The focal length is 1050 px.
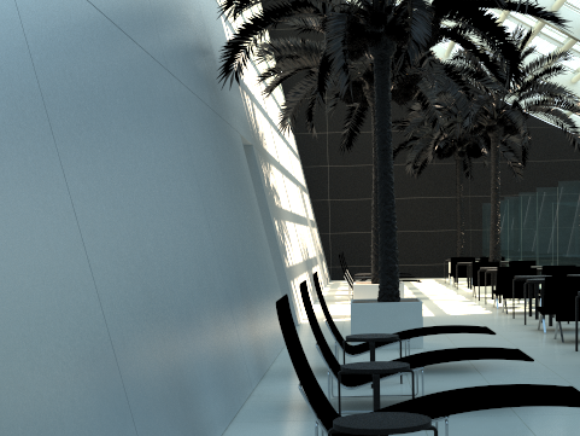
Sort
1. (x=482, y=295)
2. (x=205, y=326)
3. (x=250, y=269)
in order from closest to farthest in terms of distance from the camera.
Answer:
1. (x=205, y=326)
2. (x=250, y=269)
3. (x=482, y=295)

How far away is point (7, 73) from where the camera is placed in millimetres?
5276

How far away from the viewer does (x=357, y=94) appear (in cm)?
2063

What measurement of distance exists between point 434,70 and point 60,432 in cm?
1550

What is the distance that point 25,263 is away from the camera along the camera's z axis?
4.69 m

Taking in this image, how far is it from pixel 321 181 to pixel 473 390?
32.6m

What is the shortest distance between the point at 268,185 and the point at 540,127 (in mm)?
21508

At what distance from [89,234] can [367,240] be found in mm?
33911

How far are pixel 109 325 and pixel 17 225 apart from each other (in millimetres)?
1197

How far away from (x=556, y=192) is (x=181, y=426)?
65.7 ft

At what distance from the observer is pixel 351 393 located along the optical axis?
10.4m

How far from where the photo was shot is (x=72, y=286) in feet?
17.4

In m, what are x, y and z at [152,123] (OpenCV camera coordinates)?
(-1.13, -0.76, 9.03)

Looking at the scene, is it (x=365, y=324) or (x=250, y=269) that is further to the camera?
(x=365, y=324)

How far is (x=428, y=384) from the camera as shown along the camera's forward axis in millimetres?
10769

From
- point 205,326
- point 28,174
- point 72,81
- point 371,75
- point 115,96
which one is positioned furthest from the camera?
point 371,75

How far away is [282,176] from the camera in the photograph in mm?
25685

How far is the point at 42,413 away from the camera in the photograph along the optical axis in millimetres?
4333

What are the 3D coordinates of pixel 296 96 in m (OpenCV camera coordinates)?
(0.13, -2.26, 20.55)

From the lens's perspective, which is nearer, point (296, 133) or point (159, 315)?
point (159, 315)

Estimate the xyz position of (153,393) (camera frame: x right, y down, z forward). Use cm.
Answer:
(-83, 106, 637)

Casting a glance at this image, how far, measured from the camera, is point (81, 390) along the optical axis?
16.2ft
